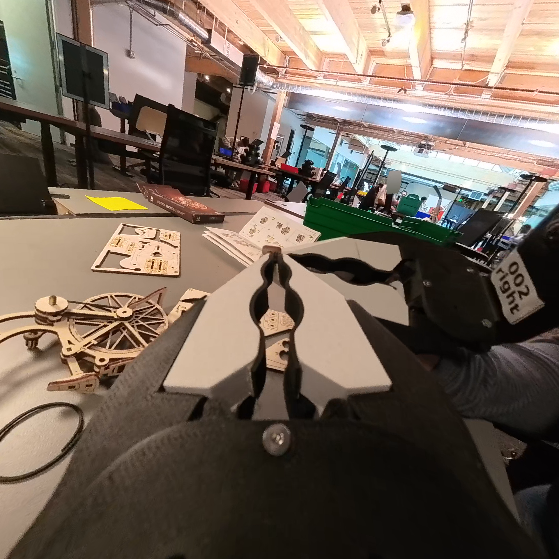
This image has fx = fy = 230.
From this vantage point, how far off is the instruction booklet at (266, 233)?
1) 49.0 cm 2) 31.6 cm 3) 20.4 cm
1) 49.0 cm
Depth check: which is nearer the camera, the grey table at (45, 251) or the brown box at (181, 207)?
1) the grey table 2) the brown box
1) the grey table
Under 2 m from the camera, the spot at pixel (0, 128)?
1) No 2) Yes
1) No
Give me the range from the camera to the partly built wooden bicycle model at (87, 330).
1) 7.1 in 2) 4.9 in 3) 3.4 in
1) 7.1 in
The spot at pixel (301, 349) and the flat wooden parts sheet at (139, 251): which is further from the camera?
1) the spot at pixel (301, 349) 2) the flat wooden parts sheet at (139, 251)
2) the flat wooden parts sheet at (139, 251)
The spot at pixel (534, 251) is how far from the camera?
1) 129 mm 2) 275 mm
1) 129 mm
